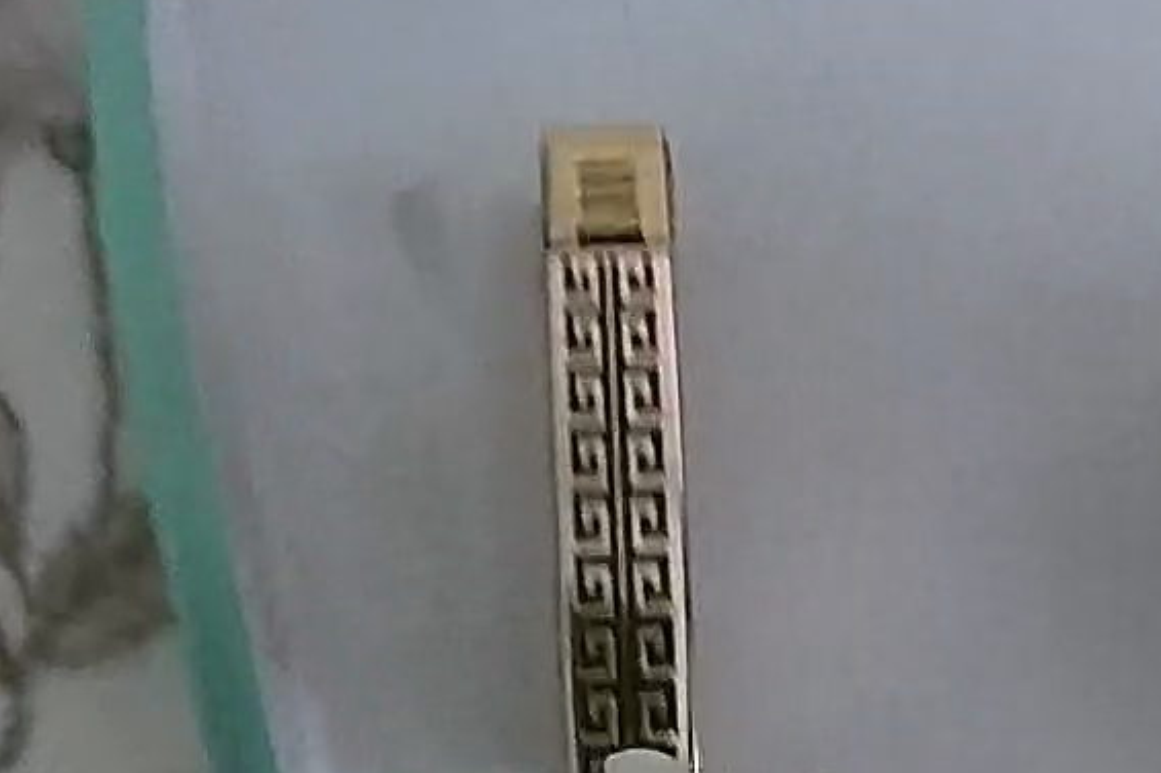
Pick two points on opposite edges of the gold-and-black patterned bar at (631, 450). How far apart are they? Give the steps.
True span: about 1.5 cm
Opposite edges: (550, 454), (682, 448)
Span in pixels = sqrt((682 - 550)^2 + (454 - 448)^2) = 132 px
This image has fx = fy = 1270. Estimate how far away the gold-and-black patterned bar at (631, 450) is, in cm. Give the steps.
Distance = focal length * true span / span in pixels = 1270 * 1.5 / 132 = 14.4 cm
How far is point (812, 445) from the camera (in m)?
0.17
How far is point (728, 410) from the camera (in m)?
0.17
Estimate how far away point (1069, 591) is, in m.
0.16
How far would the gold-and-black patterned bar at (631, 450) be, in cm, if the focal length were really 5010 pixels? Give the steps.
Distance = focal length * true span / span in pixels = 5010 * 1.5 / 132 = 56.9 cm
